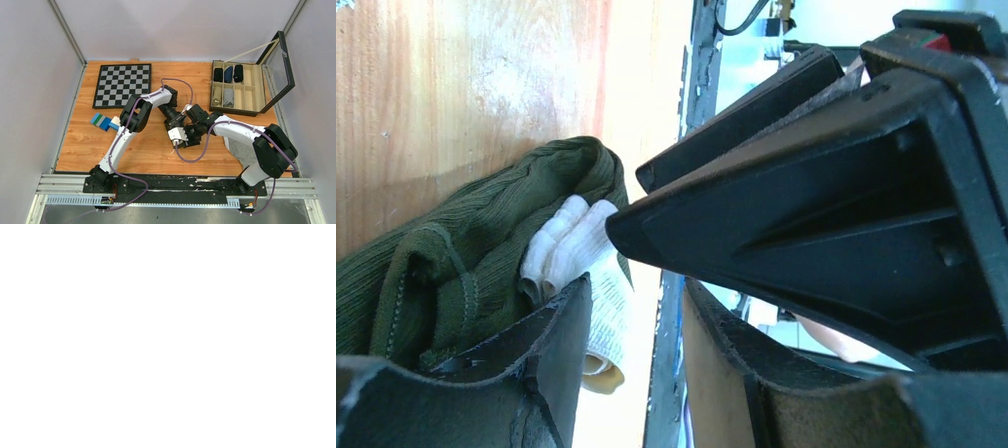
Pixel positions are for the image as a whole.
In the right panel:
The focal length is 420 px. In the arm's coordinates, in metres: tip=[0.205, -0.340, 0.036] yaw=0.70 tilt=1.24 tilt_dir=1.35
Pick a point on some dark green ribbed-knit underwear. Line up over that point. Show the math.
Dark green ribbed-knit underwear: at (460, 262)
Where the gripper would land: (620, 283)
Error right in the picture ≈ -0.055 m
Error up in the picture ≈ 0.023 m
Picture right, in the arm's axes = (cos(yaw), sin(yaw)) = (cos(0.70), sin(0.70)) = (0.765, 0.644)
Picture up, in the arm's axes = (-sin(yaw), cos(yaw)) = (-0.644, 0.765)
Move = error right * picture right + error up * picture up = -0.055 * (0.765, 0.644) + 0.023 * (-0.644, 0.765) = (-0.057, -0.018) m
Goal = tip + move = (0.205, -0.340) + (-0.057, -0.018) = (0.148, -0.358) m
Length of the move = sqrt((-0.057)^2 + (-0.018)^2) = 0.060 m
Already lined up (within 0.02 m)? 0.060 >= 0.02, so no
